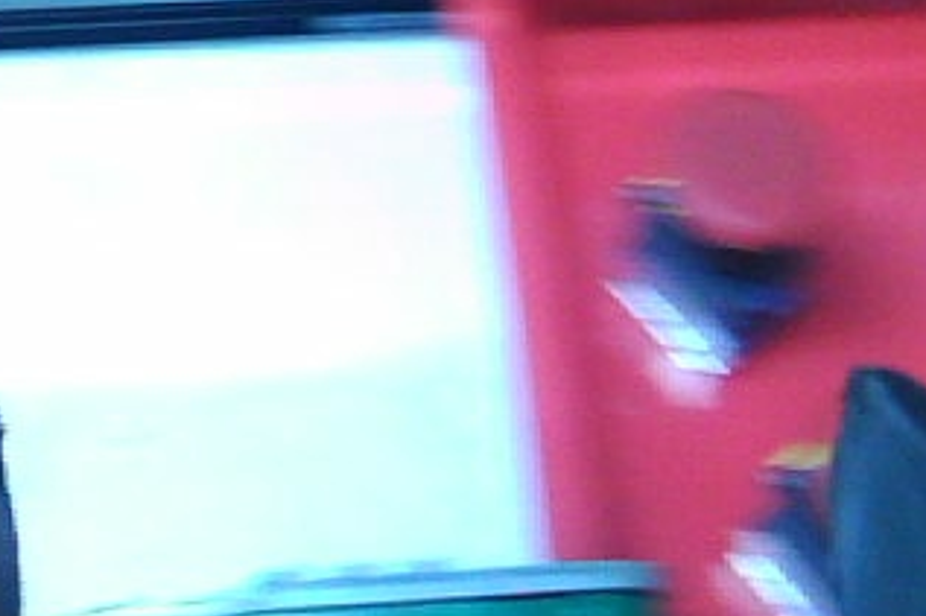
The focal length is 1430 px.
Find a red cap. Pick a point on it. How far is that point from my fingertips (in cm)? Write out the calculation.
Where the fingertips would meet: pixel (442, 492), depth: about 11.7 cm
Red cap: pixel (746, 156), depth: about 31.3 cm
Forward = object depth - fingertip depth = 31.3 - 11.7 = 19.6 cm
Right of the fingertips: about 6.8 cm
Down from the fingertips: about -2.0 cm
Distance = sqrt(forward^2 + right^2 + down^2) = sqrt(19.6^2 + 6.8^2 + (-2.0)^2) = 20.8 cm
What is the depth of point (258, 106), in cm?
40.9
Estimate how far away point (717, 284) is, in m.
0.34
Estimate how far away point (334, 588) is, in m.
0.27
